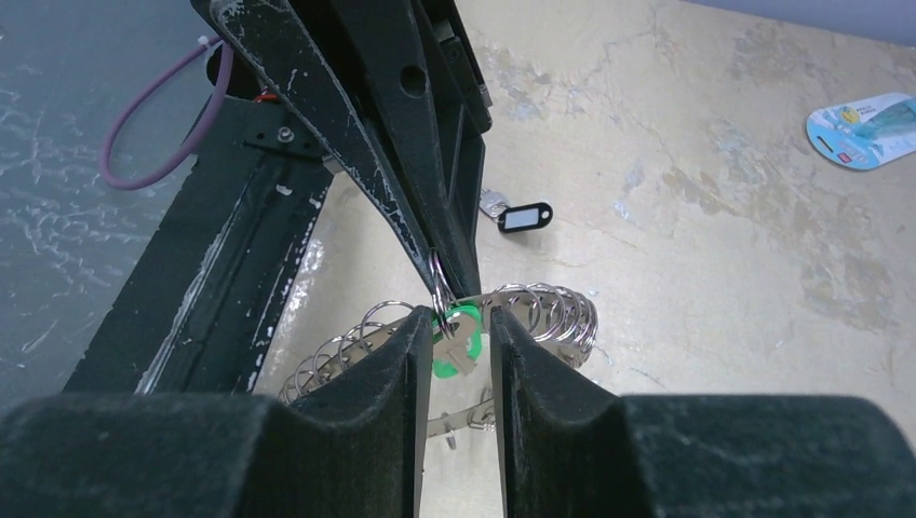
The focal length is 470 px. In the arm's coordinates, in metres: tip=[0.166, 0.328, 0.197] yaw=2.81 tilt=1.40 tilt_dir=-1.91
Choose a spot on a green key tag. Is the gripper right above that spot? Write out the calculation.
Green key tag: at (443, 369)
Going straight down, the gripper lands at: (455, 347)
Offset right in the picture ~ -0.004 m
Offset up in the picture ~ -0.006 m
Picture right, in the arm's axes = (cos(yaw), sin(yaw)) = (cos(2.81), sin(2.81)) = (-0.946, 0.326)
Picture up, in the arm's axes = (-sin(yaw), cos(yaw)) = (-0.326, -0.946)
Move = offset right * picture right + offset up * picture up = -0.004 * (-0.946, 0.326) + (-0.006) * (-0.326, -0.946) = (0.006, 0.004) m
New position = tip + move = (0.166, 0.328) + (0.006, 0.004) = (0.172, 0.332) m
Length of the move = sqrt(0.006**2 + 0.004**2) = 0.007 m
Lined up (within 0.02 m)? 0.007 < 0.02, so yes
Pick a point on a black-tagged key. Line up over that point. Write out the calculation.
Black-tagged key: at (523, 218)
Going straight down, the gripper lands at: (455, 347)
Offset right in the picture ~ 0.060 m
Offset up in the picture ~ 0.155 m
Picture right, in the arm's axes = (cos(yaw), sin(yaw)) = (cos(2.81), sin(2.81)) = (-0.946, 0.326)
Picture up, in the arm's axes = (-sin(yaw), cos(yaw)) = (-0.326, -0.946)
Move = offset right * picture right + offset up * picture up = 0.060 * (-0.946, 0.326) + 0.155 * (-0.326, -0.946) = (-0.107, -0.127) m
New position = tip + move = (0.166, 0.328) + (-0.107, -0.127) = (0.059, 0.201) m
Length of the move = sqrt((-0.107)**2 + (-0.127)**2) = 0.166 m
Lined up to begin with (within 0.02 m)? 0.166 >= 0.02, so no
